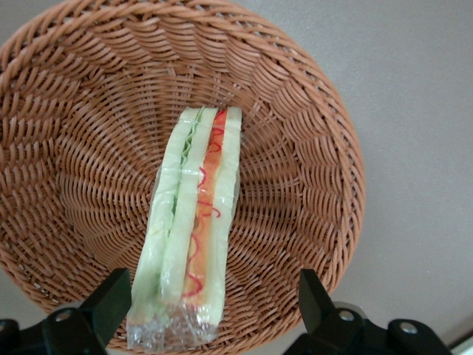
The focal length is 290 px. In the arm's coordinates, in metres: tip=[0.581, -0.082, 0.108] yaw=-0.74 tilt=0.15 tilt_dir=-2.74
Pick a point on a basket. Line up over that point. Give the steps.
Basket: at (310, 147)
Spot straight below the gripper: (217, 273)
Offset right in the image ≈ 0.064 m
Offset up in the image ≈ 0.058 m
Image right, in the arm's axes = (cos(yaw), sin(yaw)) = (cos(-0.74), sin(-0.74)) = (0.738, -0.674)
Image up, in the arm's axes = (-sin(yaw), cos(yaw)) = (0.674, 0.738)
Move = offset right × image right + offset up × image up = 0.064 × (0.738, -0.674) + 0.058 × (0.674, 0.738) = (0.086, 0.000) m
Target = tip + move = (0.581, -0.082) + (0.086, 0.000) = (0.667, -0.082) m
Length of the move = √(0.086² + 0.000²) = 0.086 m
Lined up already (within 0.02 m)? 0.086 ≥ 0.02, so no
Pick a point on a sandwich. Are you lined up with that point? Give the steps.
Sandwich: at (193, 229)
Spot straight below the gripper: (217, 273)
Offset right in the image ≈ -0.015 m
Offset up in the image ≈ 0.023 m
Image right, in the arm's axes = (cos(yaw), sin(yaw)) = (cos(-0.74), sin(-0.74)) = (0.738, -0.674)
Image up, in the arm's axes = (-sin(yaw), cos(yaw)) = (0.674, 0.738)
Move = offset right × image right + offset up × image up = -0.015 × (0.738, -0.674) + 0.023 × (0.674, 0.738) = (0.004, 0.027) m
Target = tip + move = (0.581, -0.082) + (0.004, 0.027) = (0.585, -0.055) m
Length of the move = √(0.004² + 0.027²) = 0.027 m
Lined up (within 0.02 m)? 0.027 ≥ 0.02, so no
